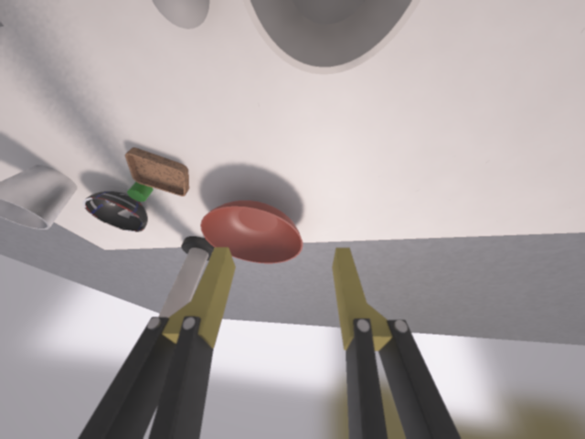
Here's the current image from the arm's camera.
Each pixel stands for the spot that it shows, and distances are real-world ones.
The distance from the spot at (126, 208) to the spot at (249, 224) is 21.4 cm.
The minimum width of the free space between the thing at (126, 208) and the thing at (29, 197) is 2.9 cm.
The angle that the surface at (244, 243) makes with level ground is 47°.
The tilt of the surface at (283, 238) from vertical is 50°.
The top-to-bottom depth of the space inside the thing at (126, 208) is 3.5 cm.
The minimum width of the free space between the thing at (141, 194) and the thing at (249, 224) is 10.6 cm.
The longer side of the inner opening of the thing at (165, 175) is 7.7 cm.
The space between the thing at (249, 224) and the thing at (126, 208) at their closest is 12.3 cm.
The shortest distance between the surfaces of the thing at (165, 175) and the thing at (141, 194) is 1.0 cm.
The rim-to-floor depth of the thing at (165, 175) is 1.2 cm.
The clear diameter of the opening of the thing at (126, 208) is 9.5 cm.
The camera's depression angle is 38°.
